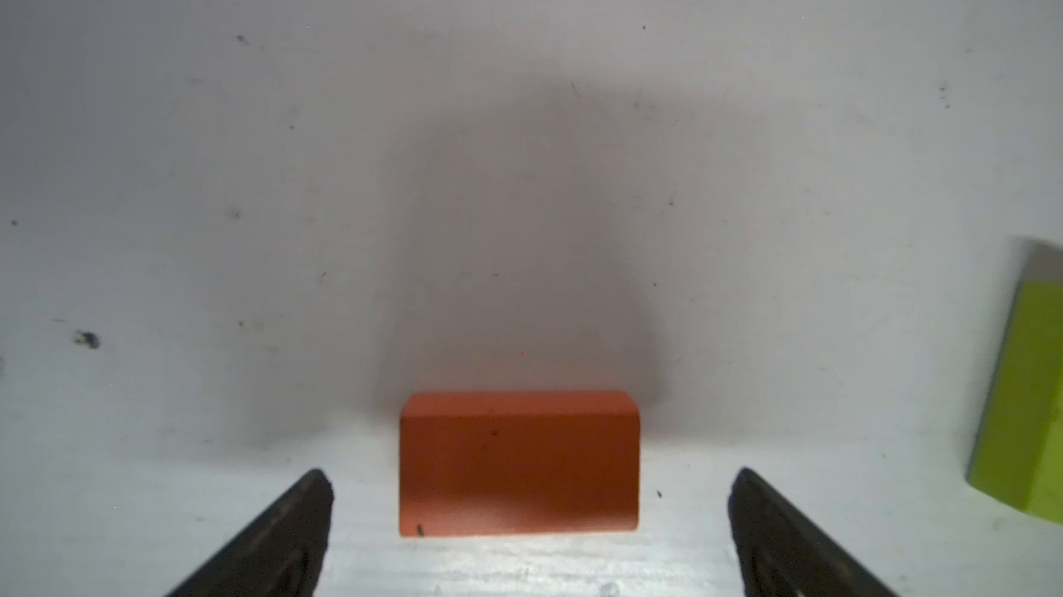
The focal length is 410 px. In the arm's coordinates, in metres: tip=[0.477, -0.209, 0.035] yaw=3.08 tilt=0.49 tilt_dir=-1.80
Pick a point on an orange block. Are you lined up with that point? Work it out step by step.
Orange block: at (518, 463)
Where the gripper would land: (525, 476)
Error right in the image ≈ -0.001 m
Error up in the image ≈ 0.003 m
Image right, in the arm's axes = (cos(yaw), sin(yaw)) = (cos(3.08), sin(3.08)) = (-0.998, 0.062)
Image up, in the arm's axes = (-sin(yaw), cos(yaw)) = (-0.062, -0.998)
Move = error right × image right + error up × image up = -0.001 × (-0.998, 0.062) + 0.003 × (-0.062, -0.998) = (0.001, -0.003) m
New position = tip + move = (0.477, -0.209) + (0.001, -0.003) = (0.478, -0.212) m
Distance to move = √(0.001² + (-0.003)²) = 0.003 m
Lined up (within 0.02 m)? 0.003 < 0.02, so yes
